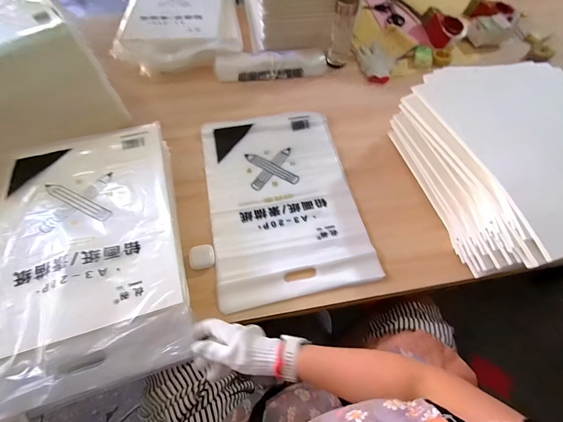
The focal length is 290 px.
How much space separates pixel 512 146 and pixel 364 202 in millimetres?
389

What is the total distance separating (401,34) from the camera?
1023 mm

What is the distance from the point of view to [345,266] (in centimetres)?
59.5

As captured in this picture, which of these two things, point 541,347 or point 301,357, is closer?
point 301,357

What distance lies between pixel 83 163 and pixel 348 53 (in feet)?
2.909

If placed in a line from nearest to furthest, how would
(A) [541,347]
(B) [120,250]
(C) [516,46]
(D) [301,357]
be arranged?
(D) [301,357] → (B) [120,250] → (C) [516,46] → (A) [541,347]

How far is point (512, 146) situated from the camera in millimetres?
717

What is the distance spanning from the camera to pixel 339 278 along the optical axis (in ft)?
1.935

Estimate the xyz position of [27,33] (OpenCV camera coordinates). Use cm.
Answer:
(-50.8, -35.5, 58.1)

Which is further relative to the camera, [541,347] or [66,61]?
[541,347]

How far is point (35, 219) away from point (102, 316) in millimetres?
241

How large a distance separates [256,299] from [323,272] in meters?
0.146

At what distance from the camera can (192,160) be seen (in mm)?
772

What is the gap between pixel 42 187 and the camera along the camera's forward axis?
562mm

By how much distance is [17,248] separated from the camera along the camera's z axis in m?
0.496

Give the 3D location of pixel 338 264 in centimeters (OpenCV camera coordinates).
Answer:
(11.7, 11.1, 59.8)

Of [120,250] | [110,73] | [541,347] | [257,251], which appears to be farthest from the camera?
[541,347]

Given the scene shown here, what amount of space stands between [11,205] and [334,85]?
86.8 centimetres

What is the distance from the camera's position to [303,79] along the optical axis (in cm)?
94.0

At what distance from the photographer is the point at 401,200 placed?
0.696 meters

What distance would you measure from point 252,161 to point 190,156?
177 millimetres

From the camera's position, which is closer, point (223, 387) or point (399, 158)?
point (223, 387)

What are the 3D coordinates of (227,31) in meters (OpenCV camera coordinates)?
(-0.171, -0.571, 0.926)
